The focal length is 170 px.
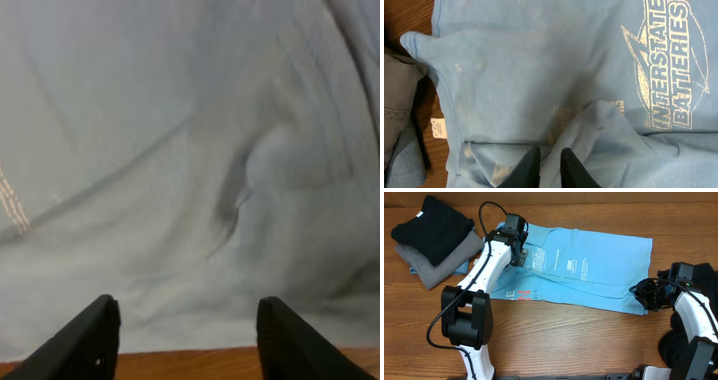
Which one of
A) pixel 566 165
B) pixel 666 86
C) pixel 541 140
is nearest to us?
pixel 566 165

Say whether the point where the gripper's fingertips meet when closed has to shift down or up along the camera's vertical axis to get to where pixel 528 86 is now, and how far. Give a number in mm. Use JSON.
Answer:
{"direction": "up", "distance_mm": 42}

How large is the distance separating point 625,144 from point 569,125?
0.057 meters

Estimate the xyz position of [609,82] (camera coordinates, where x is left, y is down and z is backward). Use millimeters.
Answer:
(-55, -11, -163)

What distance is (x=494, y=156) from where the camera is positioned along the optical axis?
7.94 inches

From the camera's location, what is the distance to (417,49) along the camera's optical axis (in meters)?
0.186

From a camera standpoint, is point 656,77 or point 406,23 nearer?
point 656,77

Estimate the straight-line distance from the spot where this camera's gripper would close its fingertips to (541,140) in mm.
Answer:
94

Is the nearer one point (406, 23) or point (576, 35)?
point (576, 35)

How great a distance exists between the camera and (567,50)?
0.167 meters

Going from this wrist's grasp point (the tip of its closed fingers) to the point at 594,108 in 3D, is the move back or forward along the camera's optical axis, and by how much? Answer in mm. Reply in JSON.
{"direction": "forward", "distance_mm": 70}

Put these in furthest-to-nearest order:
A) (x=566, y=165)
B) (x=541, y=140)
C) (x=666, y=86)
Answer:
1. (x=541, y=140)
2. (x=666, y=86)
3. (x=566, y=165)

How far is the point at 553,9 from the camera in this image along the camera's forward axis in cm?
16.5

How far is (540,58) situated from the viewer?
0.175m

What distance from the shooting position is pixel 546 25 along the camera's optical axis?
169 millimetres

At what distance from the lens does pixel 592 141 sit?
0.163 meters

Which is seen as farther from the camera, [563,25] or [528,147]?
[528,147]

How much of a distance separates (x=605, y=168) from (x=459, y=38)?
0.211m

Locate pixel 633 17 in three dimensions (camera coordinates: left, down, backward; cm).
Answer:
(-7.3, -6.9, -15.0)

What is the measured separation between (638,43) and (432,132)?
0.264 m

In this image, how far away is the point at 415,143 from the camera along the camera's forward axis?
21.0 cm

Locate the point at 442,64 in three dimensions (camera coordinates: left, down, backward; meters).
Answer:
(0.128, -0.034, -0.198)

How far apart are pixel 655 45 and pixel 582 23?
0.069 meters

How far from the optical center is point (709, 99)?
0.145 metres

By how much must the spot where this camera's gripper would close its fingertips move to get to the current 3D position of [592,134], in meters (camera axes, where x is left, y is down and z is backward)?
(-0.039, 0.005, -0.067)

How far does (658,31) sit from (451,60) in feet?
0.714

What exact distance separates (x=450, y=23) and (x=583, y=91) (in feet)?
0.546
